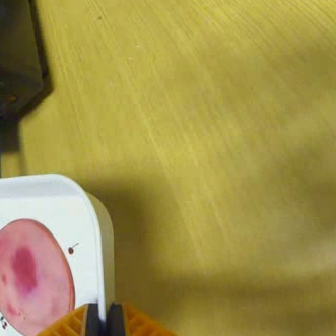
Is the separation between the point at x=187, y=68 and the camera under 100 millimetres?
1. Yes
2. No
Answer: 2
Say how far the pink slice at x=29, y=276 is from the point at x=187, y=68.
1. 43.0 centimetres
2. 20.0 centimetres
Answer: 2
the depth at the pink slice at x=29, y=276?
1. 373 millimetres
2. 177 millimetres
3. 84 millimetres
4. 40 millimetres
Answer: 2
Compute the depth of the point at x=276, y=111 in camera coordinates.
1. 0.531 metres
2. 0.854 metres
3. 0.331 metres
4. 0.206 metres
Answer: 4
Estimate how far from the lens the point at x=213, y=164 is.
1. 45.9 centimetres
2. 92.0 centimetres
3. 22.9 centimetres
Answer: 3
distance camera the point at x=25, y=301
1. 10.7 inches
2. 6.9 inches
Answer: 2
